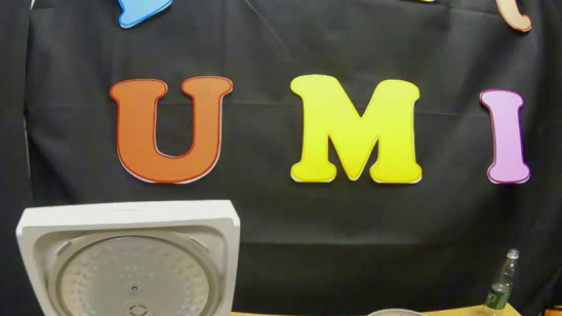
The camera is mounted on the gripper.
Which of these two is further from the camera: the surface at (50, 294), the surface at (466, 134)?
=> The surface at (466, 134)
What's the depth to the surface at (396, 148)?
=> 765 millimetres
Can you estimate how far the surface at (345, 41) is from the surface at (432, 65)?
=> 236 millimetres
